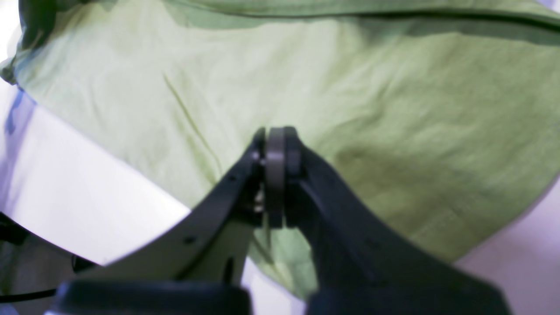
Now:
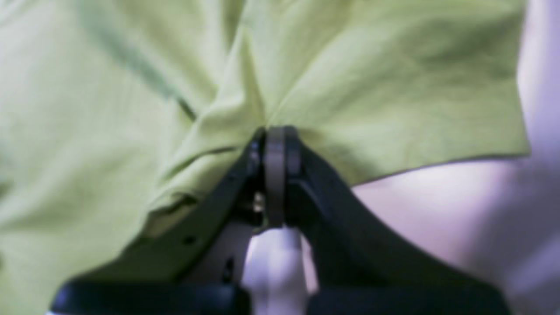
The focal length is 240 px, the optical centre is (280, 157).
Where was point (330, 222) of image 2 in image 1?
on the gripper
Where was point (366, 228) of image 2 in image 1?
on the gripper
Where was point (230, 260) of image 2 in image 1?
on the gripper
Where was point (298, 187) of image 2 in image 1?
on the gripper
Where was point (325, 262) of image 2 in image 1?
on the gripper
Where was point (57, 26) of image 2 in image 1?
out of view
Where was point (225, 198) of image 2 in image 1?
on the gripper
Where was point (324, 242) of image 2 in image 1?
on the gripper
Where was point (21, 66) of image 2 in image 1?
out of view
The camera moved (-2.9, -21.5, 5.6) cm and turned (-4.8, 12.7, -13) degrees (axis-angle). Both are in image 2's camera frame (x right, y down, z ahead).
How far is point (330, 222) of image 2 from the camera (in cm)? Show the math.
Same point in image 1: it moves with the camera, so can't triangulate
Depth by eye ≈ 6.5 cm
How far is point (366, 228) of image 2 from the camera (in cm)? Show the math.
Same point in image 1: it moves with the camera, so can't triangulate
Depth by eye ≈ 6.1 cm
